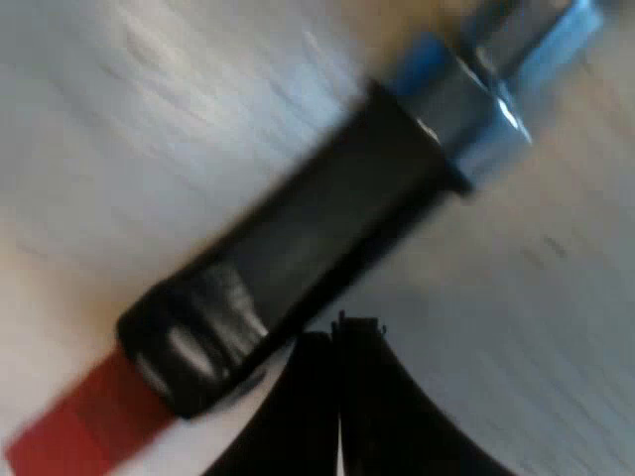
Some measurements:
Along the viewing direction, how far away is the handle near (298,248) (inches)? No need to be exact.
5 in

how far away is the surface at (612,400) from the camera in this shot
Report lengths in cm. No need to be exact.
13 cm

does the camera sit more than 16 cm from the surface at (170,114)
no

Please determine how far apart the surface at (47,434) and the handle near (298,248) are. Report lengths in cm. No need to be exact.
7 cm

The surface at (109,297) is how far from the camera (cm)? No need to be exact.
14 cm

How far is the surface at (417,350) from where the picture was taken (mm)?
131 mm

